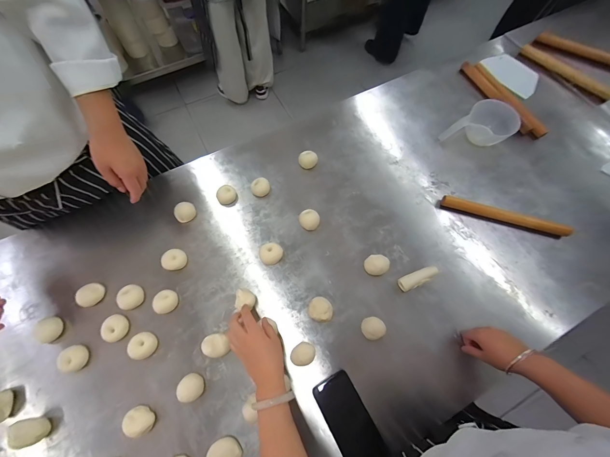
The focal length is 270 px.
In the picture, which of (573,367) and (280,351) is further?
(573,367)

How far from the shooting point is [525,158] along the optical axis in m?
0.71

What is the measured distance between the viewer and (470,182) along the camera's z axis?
2.315ft

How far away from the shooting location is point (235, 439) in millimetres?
494

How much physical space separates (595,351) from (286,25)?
2551 millimetres

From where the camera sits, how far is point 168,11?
1.48 metres

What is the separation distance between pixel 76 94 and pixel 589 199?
1.16 m

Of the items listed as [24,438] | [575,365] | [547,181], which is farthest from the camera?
[575,365]

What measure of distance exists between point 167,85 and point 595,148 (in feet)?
6.97

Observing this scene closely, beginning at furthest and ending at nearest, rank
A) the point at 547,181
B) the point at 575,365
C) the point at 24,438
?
the point at 575,365 → the point at 547,181 → the point at 24,438

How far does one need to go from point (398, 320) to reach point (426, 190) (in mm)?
340

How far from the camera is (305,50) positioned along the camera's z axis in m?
2.01

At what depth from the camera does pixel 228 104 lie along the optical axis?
1792 mm

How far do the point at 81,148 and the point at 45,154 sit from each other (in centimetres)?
5.7

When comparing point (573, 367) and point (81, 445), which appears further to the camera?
point (573, 367)

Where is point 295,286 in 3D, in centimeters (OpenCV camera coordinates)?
(-2.3, 13.2, 61.0)

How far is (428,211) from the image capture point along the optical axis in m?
0.68

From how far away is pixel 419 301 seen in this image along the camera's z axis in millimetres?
587

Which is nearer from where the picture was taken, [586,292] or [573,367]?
[586,292]

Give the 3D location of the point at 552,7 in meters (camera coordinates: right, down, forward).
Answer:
(0.995, -0.887, 1.072)

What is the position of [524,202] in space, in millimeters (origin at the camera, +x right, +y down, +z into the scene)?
(547, -65, 665)

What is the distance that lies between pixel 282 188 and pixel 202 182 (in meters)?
0.21

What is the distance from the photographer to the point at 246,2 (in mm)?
1217
